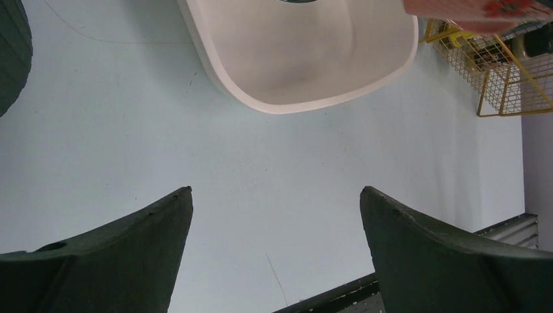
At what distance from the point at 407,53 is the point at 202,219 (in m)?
0.306

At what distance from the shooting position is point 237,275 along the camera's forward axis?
1.035ft

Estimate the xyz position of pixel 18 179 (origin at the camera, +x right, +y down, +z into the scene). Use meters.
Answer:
(-0.206, 0.018, 0.226)

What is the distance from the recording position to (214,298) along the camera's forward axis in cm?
30.3

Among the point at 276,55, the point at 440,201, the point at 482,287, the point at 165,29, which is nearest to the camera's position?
the point at 482,287

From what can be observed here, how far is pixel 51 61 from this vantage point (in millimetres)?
237

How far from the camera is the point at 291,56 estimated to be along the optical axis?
34.6 cm

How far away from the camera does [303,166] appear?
1.178ft

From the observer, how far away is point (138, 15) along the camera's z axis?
10.55 inches

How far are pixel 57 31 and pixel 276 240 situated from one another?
0.295 m

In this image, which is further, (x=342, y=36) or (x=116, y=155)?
(x=342, y=36)

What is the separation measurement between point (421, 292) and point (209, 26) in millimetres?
299

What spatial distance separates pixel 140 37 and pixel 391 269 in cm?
28.4

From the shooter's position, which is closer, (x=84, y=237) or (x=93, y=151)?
(x=84, y=237)

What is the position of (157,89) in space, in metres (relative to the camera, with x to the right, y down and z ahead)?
(-0.116, -0.066, 0.276)

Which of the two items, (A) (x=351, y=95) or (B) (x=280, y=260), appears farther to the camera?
(B) (x=280, y=260)

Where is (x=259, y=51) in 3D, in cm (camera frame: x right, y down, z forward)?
(-2.0, -12.1, 32.5)

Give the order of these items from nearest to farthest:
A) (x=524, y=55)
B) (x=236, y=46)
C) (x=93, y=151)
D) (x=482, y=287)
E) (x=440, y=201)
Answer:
(x=482, y=287), (x=93, y=151), (x=236, y=46), (x=524, y=55), (x=440, y=201)

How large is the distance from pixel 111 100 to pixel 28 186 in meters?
0.095

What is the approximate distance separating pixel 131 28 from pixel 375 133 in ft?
1.102

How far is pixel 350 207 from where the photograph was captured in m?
0.396

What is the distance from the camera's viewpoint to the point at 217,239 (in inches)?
11.98

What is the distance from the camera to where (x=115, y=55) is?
0.259 meters
